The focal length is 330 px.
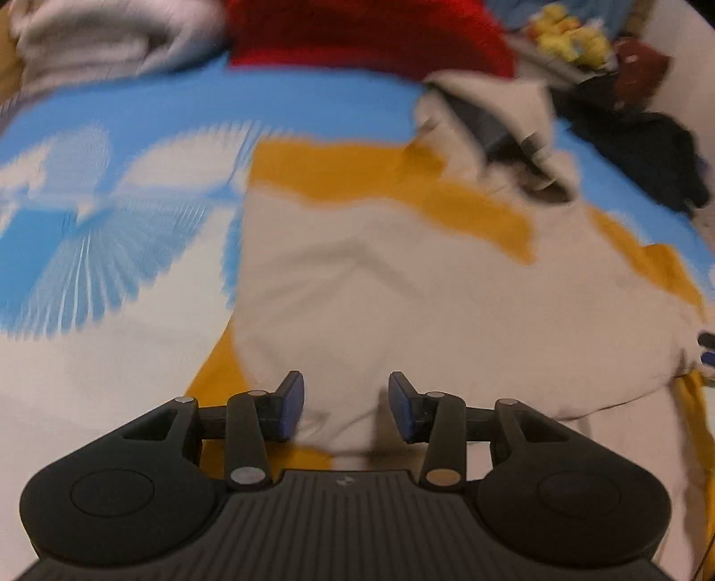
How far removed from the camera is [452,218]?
26.3 cm

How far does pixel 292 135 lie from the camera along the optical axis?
1.226 ft

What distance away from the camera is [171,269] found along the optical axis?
23.9 cm

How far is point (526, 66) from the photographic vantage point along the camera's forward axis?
33.16 inches

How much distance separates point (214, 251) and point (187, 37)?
1.492 ft

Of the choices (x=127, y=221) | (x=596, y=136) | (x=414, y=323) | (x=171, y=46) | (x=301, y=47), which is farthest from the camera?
(x=596, y=136)

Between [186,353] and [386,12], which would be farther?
[386,12]

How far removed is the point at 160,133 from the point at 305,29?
0.324m

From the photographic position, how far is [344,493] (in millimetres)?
56

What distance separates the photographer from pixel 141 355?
196mm

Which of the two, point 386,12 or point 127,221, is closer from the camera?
point 127,221

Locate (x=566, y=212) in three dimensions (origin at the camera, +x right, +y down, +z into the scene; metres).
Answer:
(0.272, -0.108, 0.343)

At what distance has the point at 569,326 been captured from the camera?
249mm

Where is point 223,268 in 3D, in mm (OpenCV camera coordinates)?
(-98, -24, 249)

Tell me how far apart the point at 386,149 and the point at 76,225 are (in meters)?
0.348

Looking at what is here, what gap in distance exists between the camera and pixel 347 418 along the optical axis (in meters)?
0.174

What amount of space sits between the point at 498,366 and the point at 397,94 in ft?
1.635

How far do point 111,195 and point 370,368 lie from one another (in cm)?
31.1

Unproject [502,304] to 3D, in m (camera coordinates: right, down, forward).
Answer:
(0.120, 0.004, 0.241)

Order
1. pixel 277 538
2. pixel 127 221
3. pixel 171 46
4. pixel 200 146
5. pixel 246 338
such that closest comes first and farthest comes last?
pixel 277 538 < pixel 246 338 < pixel 127 221 < pixel 200 146 < pixel 171 46

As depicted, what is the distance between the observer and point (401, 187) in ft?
0.905

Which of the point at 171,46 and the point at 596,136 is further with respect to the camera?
the point at 596,136

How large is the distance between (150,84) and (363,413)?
63.3cm
